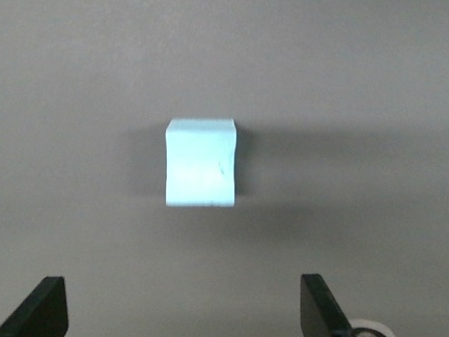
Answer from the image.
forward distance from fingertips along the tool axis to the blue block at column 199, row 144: 16.5 cm
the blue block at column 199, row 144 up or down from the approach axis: up
